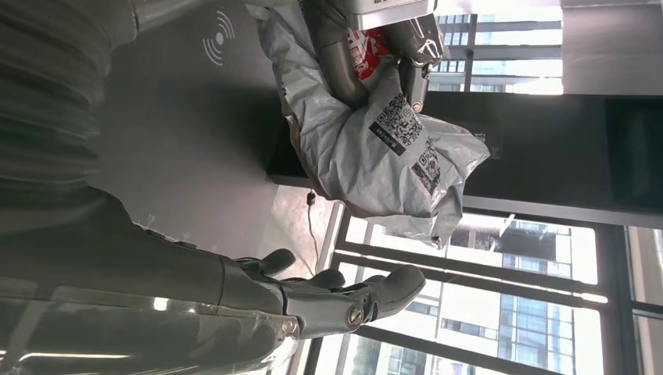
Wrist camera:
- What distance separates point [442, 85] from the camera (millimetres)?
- That's 3045 millimetres.
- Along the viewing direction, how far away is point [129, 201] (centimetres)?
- I'd say 25.7 centimetres.
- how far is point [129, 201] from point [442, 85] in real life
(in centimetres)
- Close to 317.6 centimetres.
